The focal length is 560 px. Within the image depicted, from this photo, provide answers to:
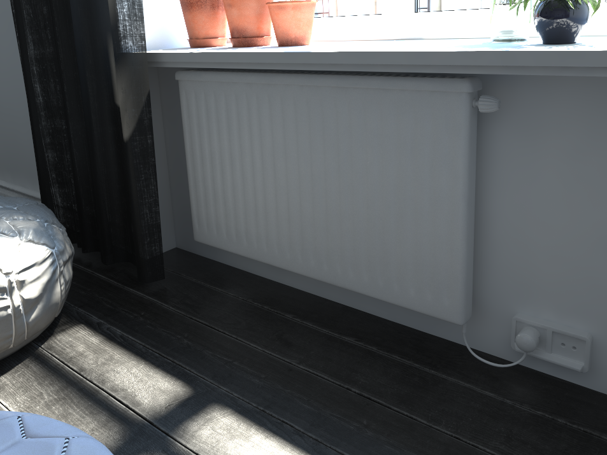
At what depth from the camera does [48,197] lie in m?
2.17

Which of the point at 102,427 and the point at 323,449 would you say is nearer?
the point at 323,449

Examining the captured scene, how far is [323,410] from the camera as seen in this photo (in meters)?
1.31

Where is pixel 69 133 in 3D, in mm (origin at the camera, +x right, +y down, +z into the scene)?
(-835, -333, 1968)

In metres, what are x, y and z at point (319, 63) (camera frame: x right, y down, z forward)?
(0.04, -0.40, 1.34)

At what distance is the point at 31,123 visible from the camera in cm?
207

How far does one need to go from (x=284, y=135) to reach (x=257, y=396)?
26.8 inches

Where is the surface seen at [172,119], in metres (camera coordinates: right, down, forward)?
(-0.48, -0.39, 2.01)

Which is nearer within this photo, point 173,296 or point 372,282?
point 372,282

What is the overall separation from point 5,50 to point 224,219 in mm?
1469

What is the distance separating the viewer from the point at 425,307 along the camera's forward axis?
1.44 meters

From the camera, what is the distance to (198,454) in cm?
121

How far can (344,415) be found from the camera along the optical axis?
1.29m

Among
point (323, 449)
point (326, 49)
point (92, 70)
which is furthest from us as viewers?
point (92, 70)

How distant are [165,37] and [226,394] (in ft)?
4.21

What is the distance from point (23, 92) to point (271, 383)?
1851 mm

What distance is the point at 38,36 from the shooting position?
1943 millimetres

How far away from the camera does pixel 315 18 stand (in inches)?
75.6

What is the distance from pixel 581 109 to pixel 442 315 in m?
0.58

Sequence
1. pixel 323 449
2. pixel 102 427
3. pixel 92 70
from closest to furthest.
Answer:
pixel 323 449 → pixel 102 427 → pixel 92 70

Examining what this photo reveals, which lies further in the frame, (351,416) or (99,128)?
(99,128)

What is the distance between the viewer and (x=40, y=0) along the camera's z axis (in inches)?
74.0

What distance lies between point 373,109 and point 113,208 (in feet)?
3.48
